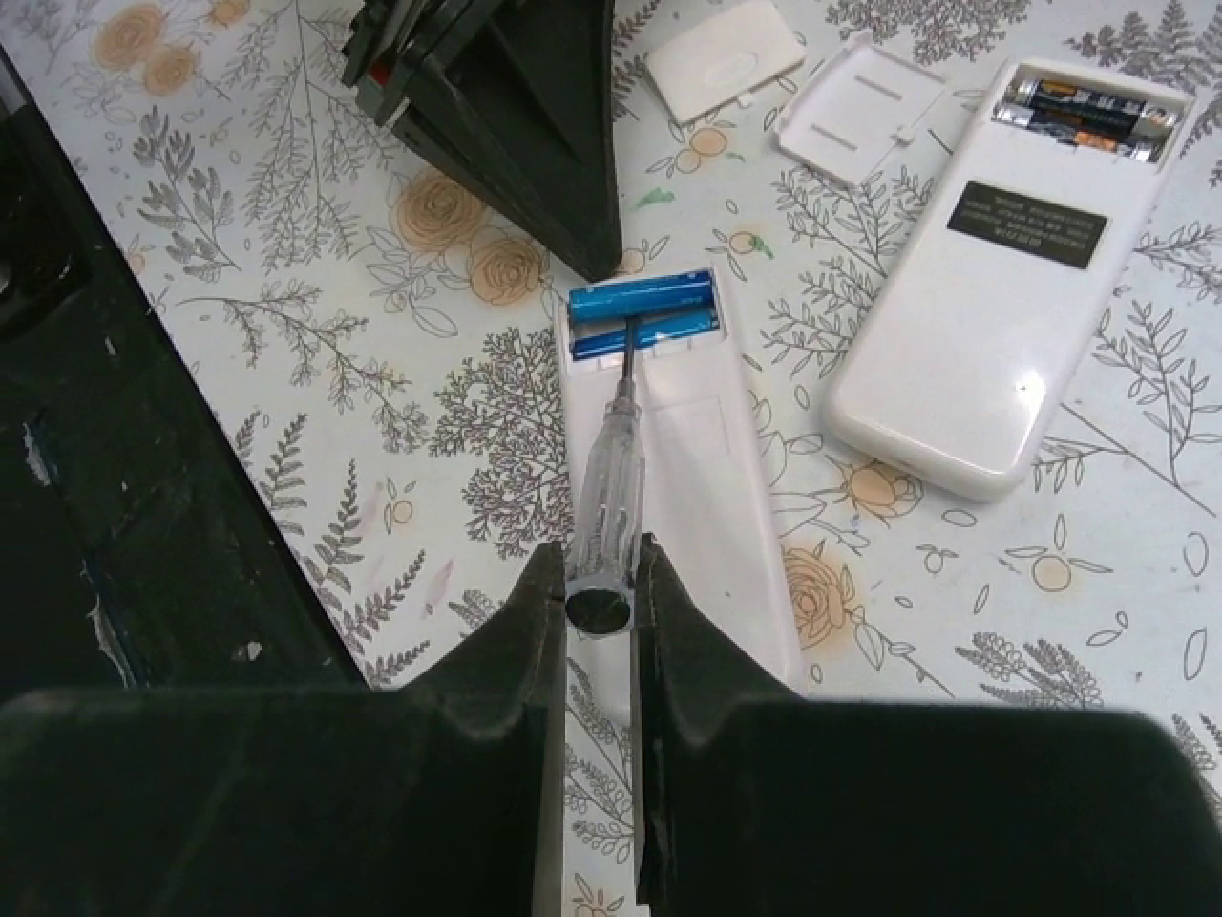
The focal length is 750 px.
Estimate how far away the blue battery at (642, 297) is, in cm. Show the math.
Actual span ≈ 4.3 cm
Edge pixels: (570, 308), (713, 287)
Span in pixels = √((713 − 570)² + (308 − 287)²) = 145 px
Depth = focal length × actual span / span in pixels = 750 × 4.3 / 145 = 22.2 cm
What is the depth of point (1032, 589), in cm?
19.1
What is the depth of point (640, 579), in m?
0.123
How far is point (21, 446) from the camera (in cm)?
29.1
